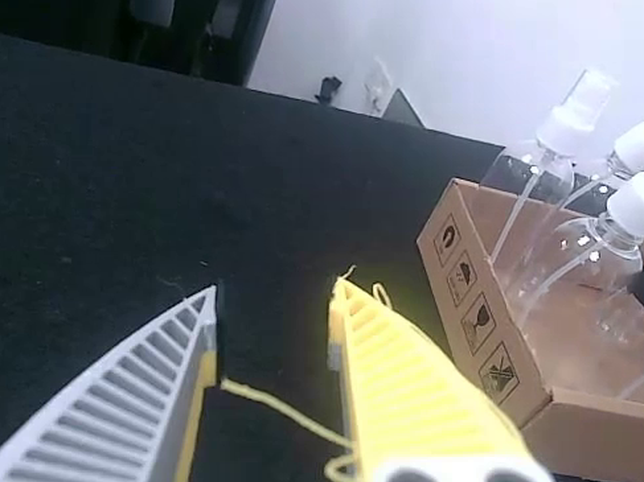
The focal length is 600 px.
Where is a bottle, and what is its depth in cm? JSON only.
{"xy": [534, 169], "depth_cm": 30.7}
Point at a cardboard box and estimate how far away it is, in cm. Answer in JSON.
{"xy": [585, 436], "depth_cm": 25.3}
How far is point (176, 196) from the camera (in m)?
0.335
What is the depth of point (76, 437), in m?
0.076
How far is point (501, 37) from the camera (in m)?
1.160
